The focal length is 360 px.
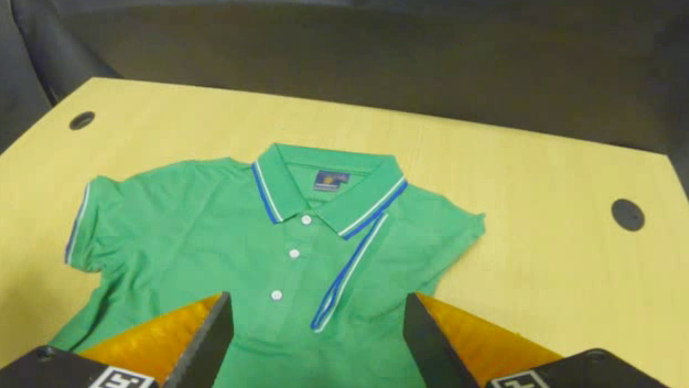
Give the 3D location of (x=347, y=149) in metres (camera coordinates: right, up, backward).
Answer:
(0.004, 0.063, -0.440)

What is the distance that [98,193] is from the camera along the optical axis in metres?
0.359

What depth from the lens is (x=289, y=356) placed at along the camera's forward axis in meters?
0.253

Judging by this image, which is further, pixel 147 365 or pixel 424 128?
pixel 424 128

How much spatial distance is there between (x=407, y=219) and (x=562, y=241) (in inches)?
7.05

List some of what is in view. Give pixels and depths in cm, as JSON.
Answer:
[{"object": "collar", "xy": [330, 180], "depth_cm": 39.8}, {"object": "pale wooden counter", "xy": [561, 238], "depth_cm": 33.4}]

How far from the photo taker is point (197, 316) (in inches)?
4.93

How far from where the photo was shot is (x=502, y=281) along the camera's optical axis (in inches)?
11.92

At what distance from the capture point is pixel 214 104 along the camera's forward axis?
50.9 centimetres

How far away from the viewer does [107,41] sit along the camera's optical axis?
486 millimetres

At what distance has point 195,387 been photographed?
3.60 inches

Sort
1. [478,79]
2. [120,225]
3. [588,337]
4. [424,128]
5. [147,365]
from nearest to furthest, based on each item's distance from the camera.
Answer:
1. [147,365]
2. [588,337]
3. [120,225]
4. [478,79]
5. [424,128]

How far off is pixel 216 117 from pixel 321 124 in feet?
0.520

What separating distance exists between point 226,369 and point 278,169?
25.2cm

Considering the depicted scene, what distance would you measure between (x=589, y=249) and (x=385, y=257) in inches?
9.12

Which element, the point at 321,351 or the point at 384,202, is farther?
the point at 384,202

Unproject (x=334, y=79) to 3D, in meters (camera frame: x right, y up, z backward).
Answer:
(-0.012, 0.176, -0.458)

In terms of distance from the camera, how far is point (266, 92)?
0.518 metres
